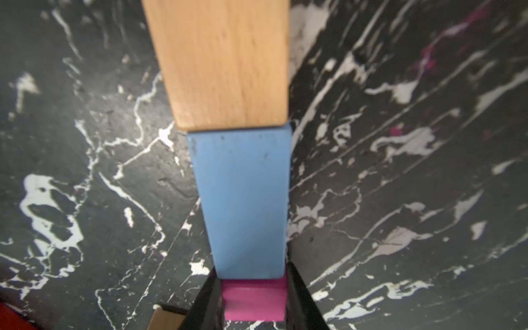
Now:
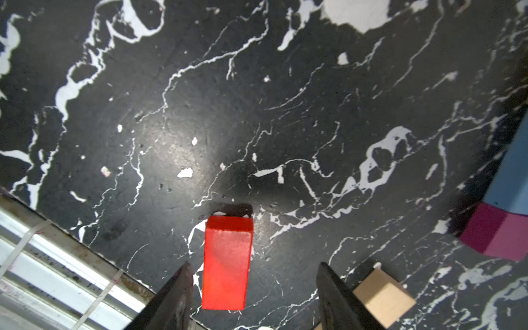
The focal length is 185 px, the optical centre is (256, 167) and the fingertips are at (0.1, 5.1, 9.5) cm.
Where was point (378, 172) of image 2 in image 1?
[63, 229]
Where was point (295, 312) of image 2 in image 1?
out of view
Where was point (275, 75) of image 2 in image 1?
out of view
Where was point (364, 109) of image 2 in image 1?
out of view
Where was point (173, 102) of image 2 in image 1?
out of view
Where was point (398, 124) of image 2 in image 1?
[25, 173]
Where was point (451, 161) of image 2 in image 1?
[144, 201]
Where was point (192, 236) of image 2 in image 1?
out of view
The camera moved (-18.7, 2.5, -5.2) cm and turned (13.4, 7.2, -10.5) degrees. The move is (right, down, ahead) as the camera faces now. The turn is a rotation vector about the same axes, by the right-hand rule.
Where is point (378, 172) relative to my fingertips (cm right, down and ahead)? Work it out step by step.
Same point in image 1: (63, 229)
Lens distortion: small
Corrected for the turn = (63, 229) rotated by (-13.4, -7.2, 10.5) degrees = (-34, 247)
Disparity in x = -34 - 378 = -412 px
Pixels from centre = -34 - 256 = -290 px
Depth = (focal length · move right - pixels from centre · move ahead) / disparity = (185 · (-18.7) - (-290) · (-5.2)) / (-412) = (-3459.5 - 1508) / (-412) = -4967.5 / (-412) = 12.1 cm
Right of the camera = (x - centre x) · depth / focal length = (378 - 256) · 12.1 / 185 = 8.0 cm
Down from the camera = (y - centre y) · depth / focal length = (172 - 167) · 12.1 / 185 = 0.3 cm
Offset = (right, down, depth) - fingertips = (8.0, 0.3, 12.1) - (0.1, 5.1, 9.5) = (7.9, -4.8, 2.6) cm
Between the fingers? no
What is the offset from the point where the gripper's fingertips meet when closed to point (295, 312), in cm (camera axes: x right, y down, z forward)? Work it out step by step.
Same point in image 1: out of view, so can't triangulate
Depth ≈ 15.1 cm
Right of the camera ≈ 3.2 cm
Down from the camera ≈ 11.0 cm
Offset = (right, down, depth) - fingertips = (3.2, 11.0, 15.1) - (0.1, 5.1, 9.5) = (3.1, 5.9, 5.6) cm
Between the fingers? no
